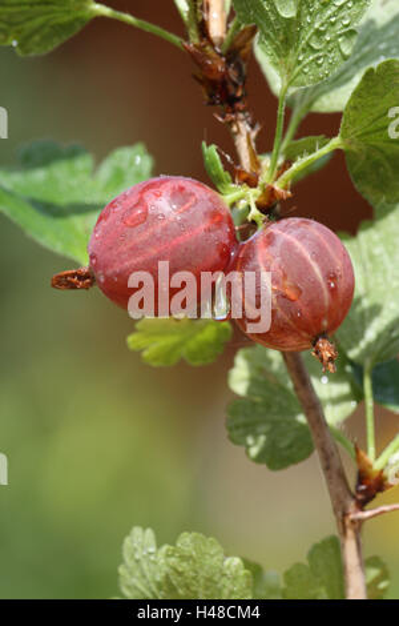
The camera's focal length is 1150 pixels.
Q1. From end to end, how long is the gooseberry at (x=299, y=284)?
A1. 0.8 in

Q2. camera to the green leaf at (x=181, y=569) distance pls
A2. 6.8 in

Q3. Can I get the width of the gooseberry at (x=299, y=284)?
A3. 0.5 in

